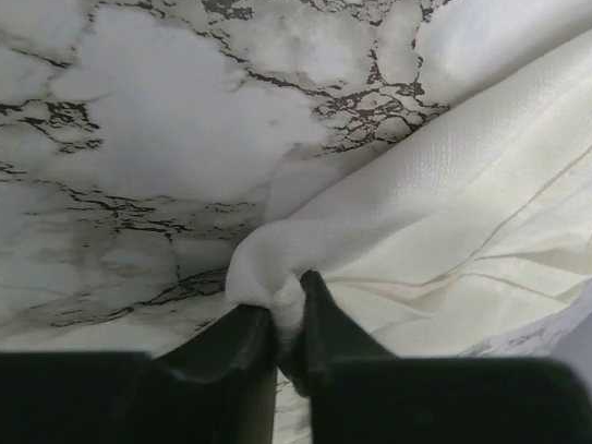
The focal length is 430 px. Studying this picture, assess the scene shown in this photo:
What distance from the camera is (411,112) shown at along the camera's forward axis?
13.5cm

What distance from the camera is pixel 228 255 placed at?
13.5 cm

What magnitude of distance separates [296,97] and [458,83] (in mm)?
61

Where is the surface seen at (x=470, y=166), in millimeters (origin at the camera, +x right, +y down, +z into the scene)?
(62, -20, 150)

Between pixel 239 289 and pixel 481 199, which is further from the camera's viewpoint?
pixel 481 199

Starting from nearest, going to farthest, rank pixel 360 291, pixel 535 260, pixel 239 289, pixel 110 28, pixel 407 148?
pixel 110 28 < pixel 239 289 < pixel 407 148 < pixel 360 291 < pixel 535 260

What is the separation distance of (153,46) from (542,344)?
603mm

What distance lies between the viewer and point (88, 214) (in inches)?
4.02

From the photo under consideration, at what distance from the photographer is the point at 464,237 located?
201mm

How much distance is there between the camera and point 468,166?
0.149m

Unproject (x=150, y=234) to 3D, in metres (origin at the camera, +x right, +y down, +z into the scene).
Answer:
(-0.038, 0.003, 0.115)

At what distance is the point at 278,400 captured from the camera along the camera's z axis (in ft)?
0.742

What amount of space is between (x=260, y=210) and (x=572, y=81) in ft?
0.425

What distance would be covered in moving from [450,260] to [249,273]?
0.403ft

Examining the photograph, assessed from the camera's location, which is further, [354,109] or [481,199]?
[481,199]

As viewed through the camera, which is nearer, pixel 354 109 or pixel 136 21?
pixel 136 21

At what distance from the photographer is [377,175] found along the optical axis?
13.8cm

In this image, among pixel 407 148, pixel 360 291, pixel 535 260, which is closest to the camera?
pixel 407 148

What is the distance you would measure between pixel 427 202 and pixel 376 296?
2.40 inches

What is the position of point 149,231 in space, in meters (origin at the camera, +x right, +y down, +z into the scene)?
(-0.039, 0.003, 0.114)

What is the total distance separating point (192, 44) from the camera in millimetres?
89

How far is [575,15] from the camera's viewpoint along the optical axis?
145 mm

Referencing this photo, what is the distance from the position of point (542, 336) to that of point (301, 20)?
53.8cm
